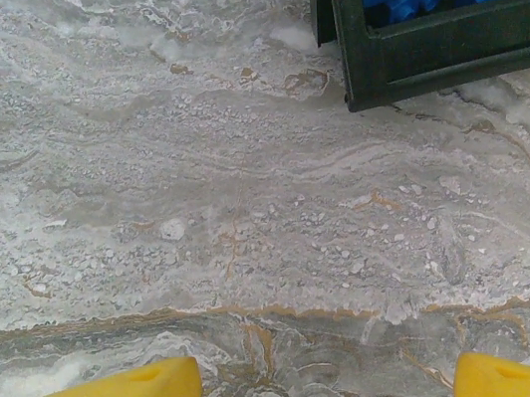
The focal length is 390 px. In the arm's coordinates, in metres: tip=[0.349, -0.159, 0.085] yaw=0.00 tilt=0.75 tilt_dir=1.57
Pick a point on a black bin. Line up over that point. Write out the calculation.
Black bin: pixel (464, 41)
Spot straight below the gripper: (325, 366)
Offset right in the picture ~ 0.054 m
Offset up in the picture ~ 0.122 m
Picture right, in the arm's axes = (cos(yaw), sin(yaw)) = (cos(0.00), sin(0.00)) = (1.000, 0.000)
Picture up, in the arm's axes = (-sin(yaw), cos(yaw)) = (0.000, 1.000)
Move = offset right * picture right + offset up * picture up = 0.054 * (1.000, 0.000) + 0.122 * (0.000, 1.000) = (0.054, 0.122) m
New position = tip + move = (0.349, -0.159) + (0.054, 0.122) = (0.403, -0.037) m
Distance to move = sqrt(0.054**2 + 0.122**2) = 0.133 m
Already lined up (within 0.02 m)? 0.133 >= 0.02, so no
